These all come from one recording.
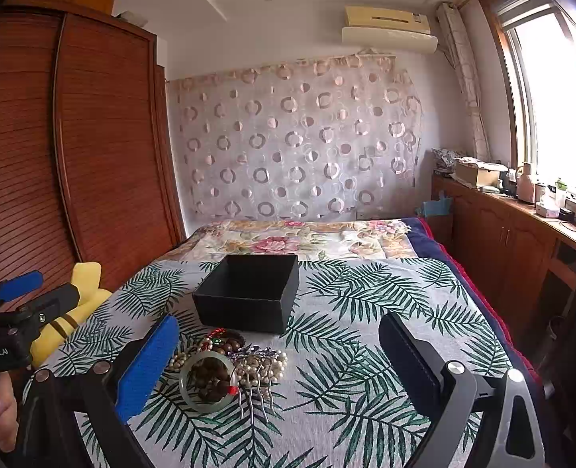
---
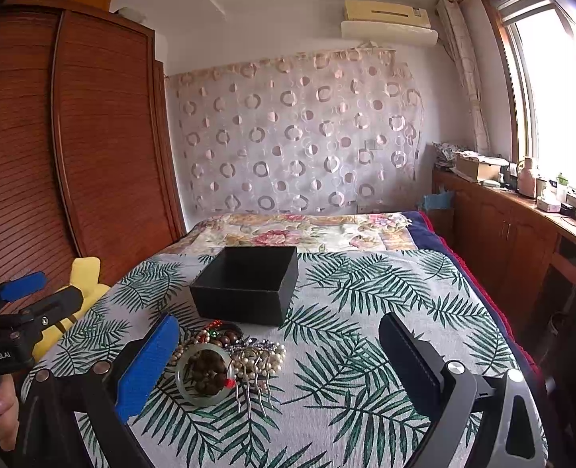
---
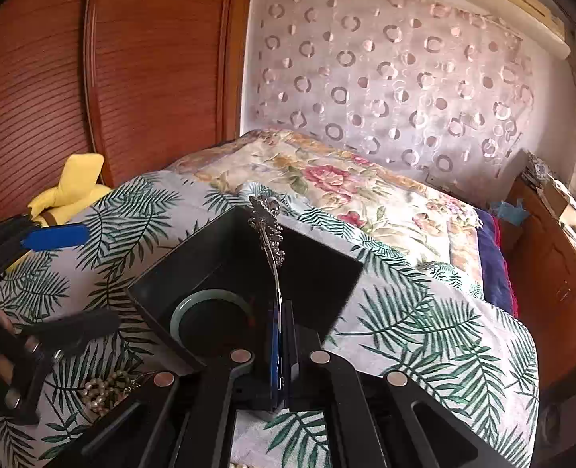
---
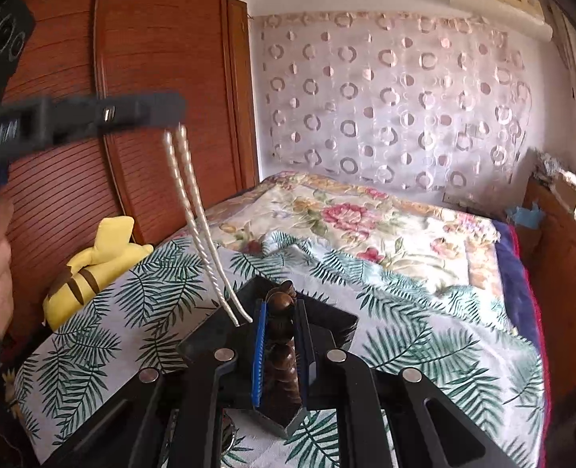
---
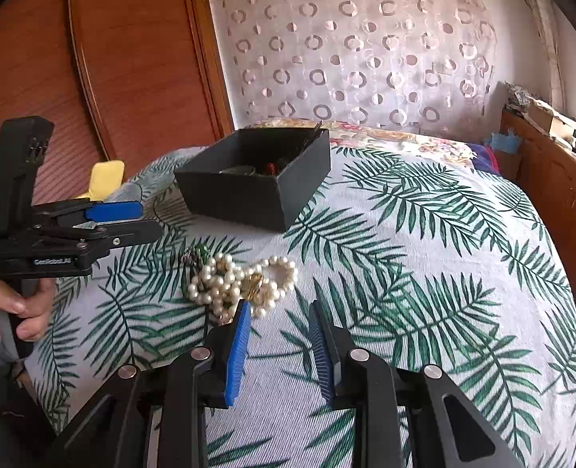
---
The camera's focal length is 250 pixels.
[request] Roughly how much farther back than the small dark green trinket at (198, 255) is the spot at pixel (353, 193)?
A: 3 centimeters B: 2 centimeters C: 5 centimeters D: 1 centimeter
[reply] C
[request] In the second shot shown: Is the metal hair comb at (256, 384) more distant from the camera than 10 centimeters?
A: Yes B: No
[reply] A
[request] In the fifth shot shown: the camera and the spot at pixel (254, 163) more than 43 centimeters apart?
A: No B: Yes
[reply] A
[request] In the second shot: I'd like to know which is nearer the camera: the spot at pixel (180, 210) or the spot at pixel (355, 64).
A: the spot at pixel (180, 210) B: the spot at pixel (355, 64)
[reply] B
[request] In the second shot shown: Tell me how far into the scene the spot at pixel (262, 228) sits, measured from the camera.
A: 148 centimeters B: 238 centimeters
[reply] A
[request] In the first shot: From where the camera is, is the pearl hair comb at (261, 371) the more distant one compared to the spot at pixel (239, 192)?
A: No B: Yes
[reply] A
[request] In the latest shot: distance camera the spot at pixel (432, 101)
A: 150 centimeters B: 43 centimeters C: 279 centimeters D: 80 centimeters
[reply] A
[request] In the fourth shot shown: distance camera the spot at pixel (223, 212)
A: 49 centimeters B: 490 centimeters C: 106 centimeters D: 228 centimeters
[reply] C
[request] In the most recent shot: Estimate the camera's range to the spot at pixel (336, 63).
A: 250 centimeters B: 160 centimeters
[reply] B
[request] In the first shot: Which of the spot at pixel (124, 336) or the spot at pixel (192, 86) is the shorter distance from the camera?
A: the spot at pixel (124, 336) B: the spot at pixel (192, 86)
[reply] A
